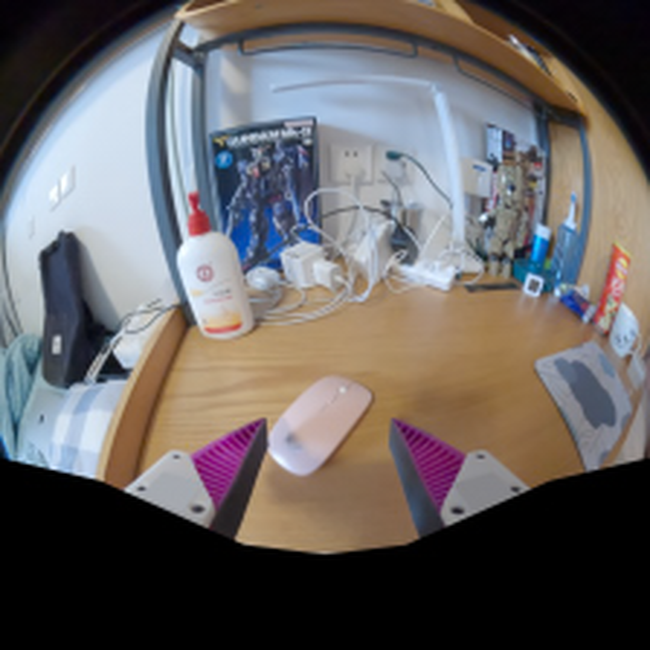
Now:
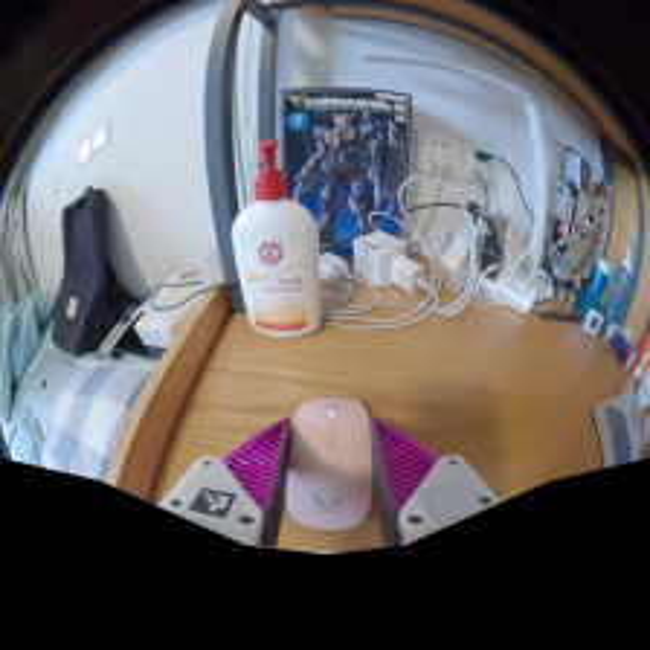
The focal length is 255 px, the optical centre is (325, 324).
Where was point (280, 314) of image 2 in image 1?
[220, 320]
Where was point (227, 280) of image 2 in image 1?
[181, 300]
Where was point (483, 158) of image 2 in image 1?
[393, 157]
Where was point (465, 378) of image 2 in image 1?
[377, 349]
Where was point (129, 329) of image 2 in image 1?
[109, 356]
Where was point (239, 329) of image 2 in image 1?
[194, 337]
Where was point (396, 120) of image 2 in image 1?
[304, 143]
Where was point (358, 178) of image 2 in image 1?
[278, 200]
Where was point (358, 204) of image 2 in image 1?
[281, 222]
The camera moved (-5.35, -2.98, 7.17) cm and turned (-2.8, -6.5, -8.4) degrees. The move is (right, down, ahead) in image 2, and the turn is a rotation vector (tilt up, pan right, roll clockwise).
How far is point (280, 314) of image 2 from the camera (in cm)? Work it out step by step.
Same point in image 1: (220, 320)
Lens distortion: too large to triangulate
Depth by eye ≈ 26.7 cm
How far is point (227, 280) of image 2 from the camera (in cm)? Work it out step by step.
Same point in image 1: (181, 300)
Lens distortion: too large to triangulate
Depth by eye ≈ 30.3 cm
